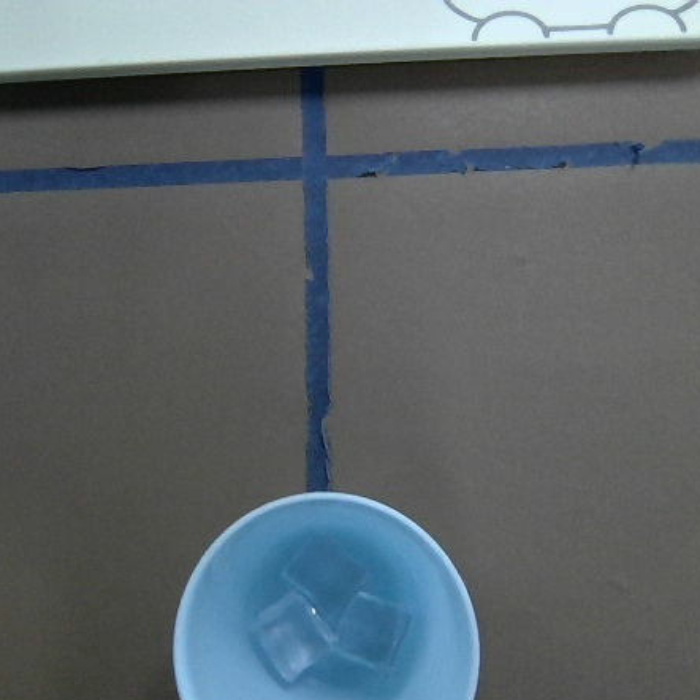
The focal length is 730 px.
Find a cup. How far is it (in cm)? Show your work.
Position in the image: (209, 610)
Edge pixels: (175, 626), (477, 626)
Size in the image = 477 − 175 = 302 px
Real size ≈ 7.7 cm
Distance = focal length × real size / size in the image = 730 × 7.7 / 302 = 18.6 cm
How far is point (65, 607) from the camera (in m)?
0.27
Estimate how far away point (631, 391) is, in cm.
27.3
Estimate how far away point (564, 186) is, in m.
0.29
